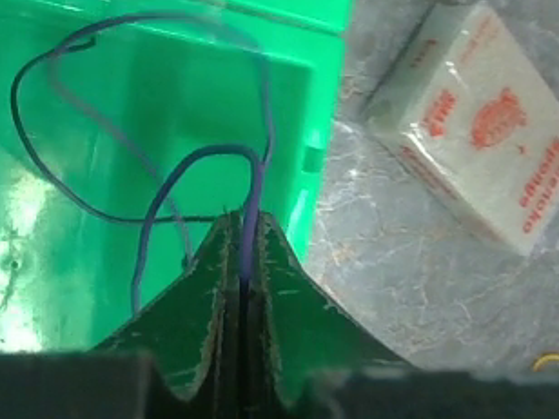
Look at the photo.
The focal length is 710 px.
**What's the z-distance of the spot at pixel x=476, y=142 from the camera (millimetres)? Roughly is fine. Reply in plain English.**
Along the camera's viewing axis, the spot at pixel x=476, y=142 is 307 mm out.

**In this picture, how far from the camera is the spot at pixel x=291, y=361 (millimetres)? Roughly is fine. Reply in plain English.**
The spot at pixel x=291, y=361 appears at a camera distance of 78 mm.

**For this image, determine the depth of the spot at pixel x=387, y=202. Answer in millimetres. Roughly is fine. Reply in plain English.**
The estimated depth of the spot at pixel x=387, y=202 from the camera is 324 mm.

**Can you tell how far the spot at pixel x=487, y=136 is from the camera (millimetres)? Roughly is fine. Reply in plain English.**
In this image, the depth of the spot at pixel x=487, y=136 is roughly 311 mm.

